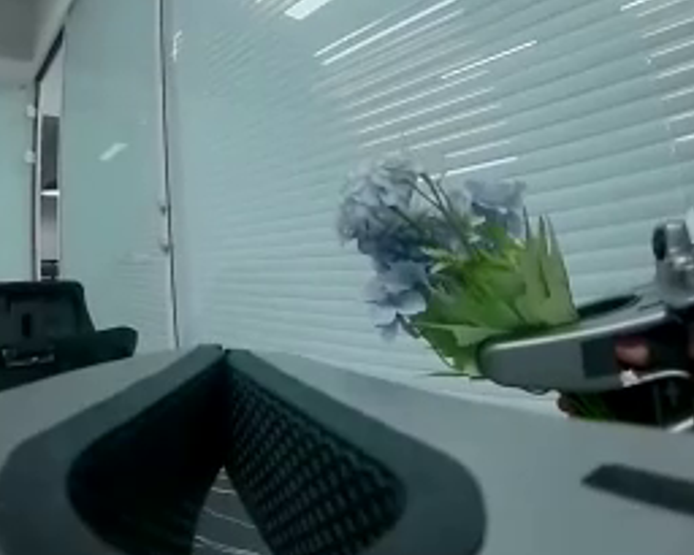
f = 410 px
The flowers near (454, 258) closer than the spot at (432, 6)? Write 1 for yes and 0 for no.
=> 1
